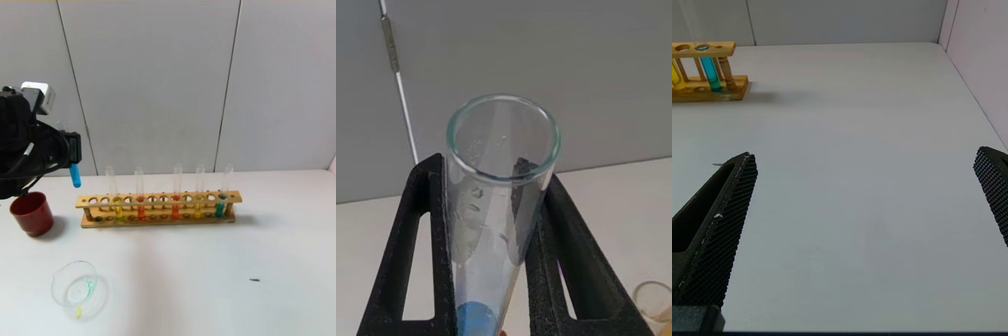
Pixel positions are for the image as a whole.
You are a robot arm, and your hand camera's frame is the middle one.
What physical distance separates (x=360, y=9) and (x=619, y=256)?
0.29 metres

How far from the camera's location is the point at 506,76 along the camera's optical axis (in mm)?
367

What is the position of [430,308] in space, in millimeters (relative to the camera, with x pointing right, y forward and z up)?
(-58, 368, -110)

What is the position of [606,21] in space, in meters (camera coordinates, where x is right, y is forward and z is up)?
(0.068, 0.345, 0.101)

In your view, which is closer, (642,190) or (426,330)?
(426,330)

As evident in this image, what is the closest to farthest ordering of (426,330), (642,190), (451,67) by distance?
(426,330)
(451,67)
(642,190)

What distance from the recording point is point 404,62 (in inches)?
13.28

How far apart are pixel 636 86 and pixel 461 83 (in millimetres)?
144

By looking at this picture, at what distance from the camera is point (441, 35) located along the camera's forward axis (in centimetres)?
32.6

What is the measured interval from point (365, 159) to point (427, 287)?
4.83 inches

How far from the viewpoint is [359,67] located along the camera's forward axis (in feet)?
1.09

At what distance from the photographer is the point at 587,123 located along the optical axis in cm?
43.1

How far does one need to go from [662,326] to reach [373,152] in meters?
0.26

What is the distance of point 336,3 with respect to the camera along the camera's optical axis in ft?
0.95

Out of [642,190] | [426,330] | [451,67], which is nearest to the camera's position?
[426,330]

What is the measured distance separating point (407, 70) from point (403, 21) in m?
0.04

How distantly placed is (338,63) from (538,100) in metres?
0.16

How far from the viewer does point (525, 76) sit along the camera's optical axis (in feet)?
1.22

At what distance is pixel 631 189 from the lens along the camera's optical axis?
0.47 metres

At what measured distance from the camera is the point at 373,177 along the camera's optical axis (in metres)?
0.43

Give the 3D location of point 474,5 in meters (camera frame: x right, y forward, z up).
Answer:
(-0.020, 0.312, 0.105)
